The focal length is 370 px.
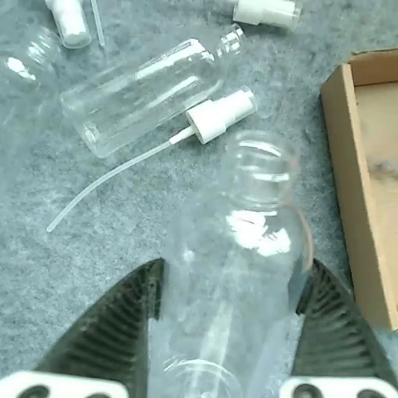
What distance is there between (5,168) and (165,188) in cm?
9.8

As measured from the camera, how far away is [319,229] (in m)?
0.24

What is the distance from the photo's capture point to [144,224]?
23.9 cm

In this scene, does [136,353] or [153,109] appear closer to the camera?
[136,353]

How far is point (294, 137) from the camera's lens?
24.5 cm

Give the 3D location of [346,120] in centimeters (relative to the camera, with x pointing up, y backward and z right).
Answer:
(4.6, -21.0, 8.4)

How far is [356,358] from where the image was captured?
82 millimetres

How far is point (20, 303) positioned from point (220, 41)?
0.21 meters

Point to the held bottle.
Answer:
(258,187)

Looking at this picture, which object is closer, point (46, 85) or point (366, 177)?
point (366, 177)

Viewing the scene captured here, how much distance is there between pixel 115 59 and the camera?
0.806ft

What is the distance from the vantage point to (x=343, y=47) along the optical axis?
250 mm

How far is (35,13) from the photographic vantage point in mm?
246

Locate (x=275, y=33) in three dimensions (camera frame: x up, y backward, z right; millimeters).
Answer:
(111, -250, 51)

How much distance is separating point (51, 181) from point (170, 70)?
0.10m

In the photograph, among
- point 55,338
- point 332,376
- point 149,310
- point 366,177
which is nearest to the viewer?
point 332,376

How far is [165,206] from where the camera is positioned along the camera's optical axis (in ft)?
0.79

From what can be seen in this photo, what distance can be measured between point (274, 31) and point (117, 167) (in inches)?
5.44
